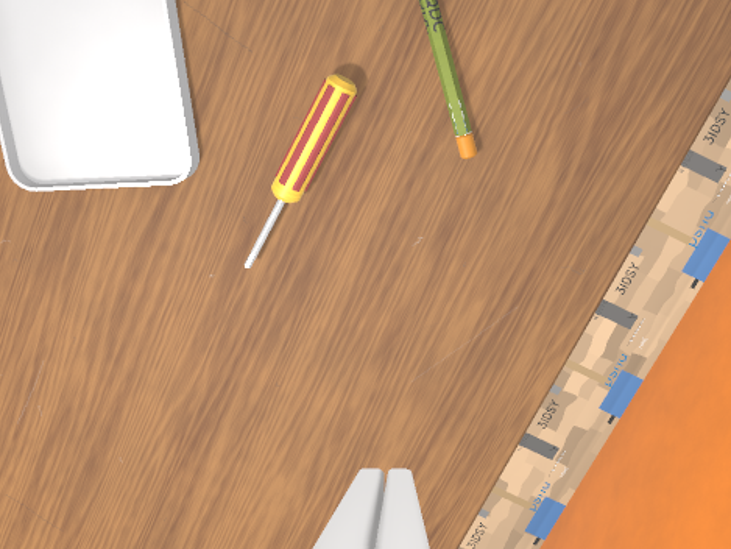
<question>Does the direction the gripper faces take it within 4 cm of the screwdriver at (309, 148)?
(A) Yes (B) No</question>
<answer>(B)</answer>
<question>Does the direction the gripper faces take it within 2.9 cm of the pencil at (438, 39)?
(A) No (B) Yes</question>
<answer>(A)</answer>
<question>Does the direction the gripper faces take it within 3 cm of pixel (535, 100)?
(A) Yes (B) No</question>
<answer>(B)</answer>
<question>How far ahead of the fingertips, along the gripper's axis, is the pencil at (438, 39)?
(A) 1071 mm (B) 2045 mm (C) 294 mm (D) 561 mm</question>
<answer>(C)</answer>
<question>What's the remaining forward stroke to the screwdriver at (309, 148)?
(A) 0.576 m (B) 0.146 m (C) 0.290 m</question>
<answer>(C)</answer>
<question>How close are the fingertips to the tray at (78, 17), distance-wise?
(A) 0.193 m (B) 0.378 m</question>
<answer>(B)</answer>
